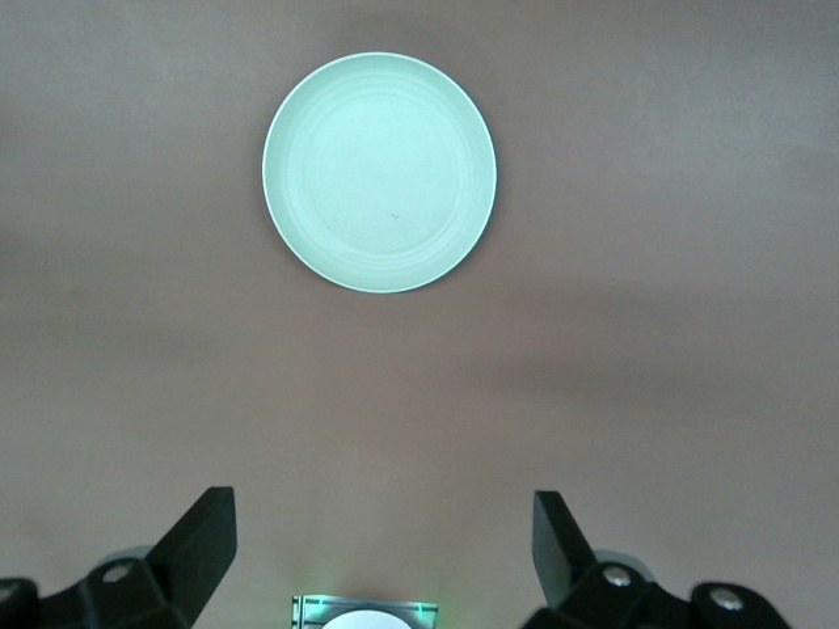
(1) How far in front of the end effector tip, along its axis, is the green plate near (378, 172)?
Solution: ~36.7 cm
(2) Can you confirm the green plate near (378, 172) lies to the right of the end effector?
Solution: No
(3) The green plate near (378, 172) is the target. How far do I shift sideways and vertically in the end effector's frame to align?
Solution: Left by 3.0 cm and up by 16.3 cm
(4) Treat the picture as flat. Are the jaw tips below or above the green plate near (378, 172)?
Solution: Below
